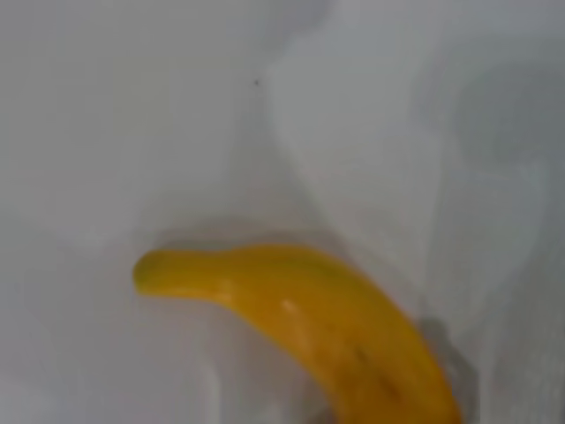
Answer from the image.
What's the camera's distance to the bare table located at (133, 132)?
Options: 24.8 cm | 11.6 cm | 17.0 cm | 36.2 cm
17.0 cm
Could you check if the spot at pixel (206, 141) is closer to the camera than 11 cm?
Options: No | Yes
No
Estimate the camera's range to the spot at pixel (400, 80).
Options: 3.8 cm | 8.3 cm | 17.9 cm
17.9 cm
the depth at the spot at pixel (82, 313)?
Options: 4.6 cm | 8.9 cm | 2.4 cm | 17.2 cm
17.2 cm
